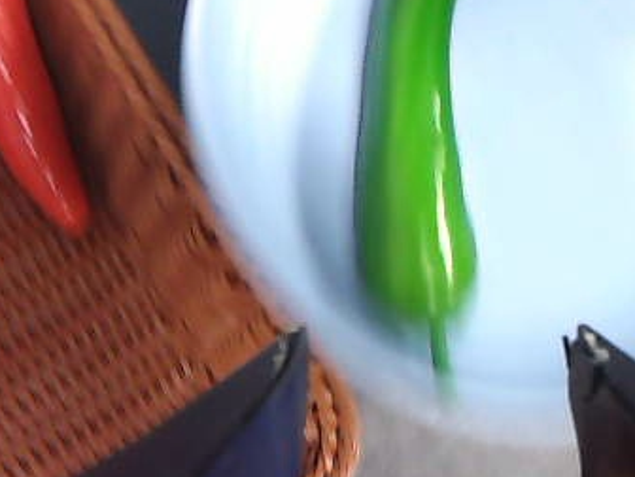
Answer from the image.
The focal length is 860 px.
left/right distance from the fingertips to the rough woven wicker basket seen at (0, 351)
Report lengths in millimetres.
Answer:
Left by 165 mm
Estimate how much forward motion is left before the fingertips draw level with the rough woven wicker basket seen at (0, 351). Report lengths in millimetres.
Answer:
166 mm
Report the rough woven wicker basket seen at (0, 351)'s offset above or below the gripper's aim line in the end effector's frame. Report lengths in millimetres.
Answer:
Down by 101 mm
